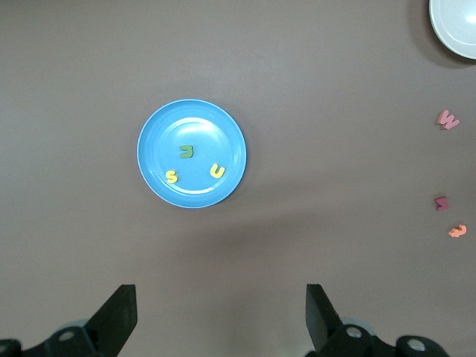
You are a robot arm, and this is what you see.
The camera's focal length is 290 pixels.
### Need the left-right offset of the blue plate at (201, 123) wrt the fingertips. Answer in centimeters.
6.2 cm to the left

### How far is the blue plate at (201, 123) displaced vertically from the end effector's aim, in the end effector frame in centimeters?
13.7 cm up

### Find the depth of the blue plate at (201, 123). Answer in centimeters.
52.8 cm

